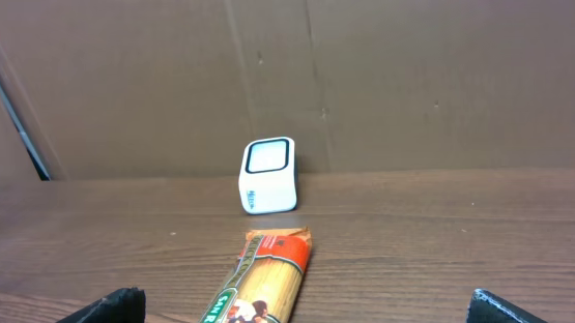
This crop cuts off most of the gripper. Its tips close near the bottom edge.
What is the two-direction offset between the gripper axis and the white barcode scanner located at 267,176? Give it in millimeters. Left 58 millimeters and down 137 millimeters.
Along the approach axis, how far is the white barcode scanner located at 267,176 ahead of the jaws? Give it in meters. 0.417 meters.
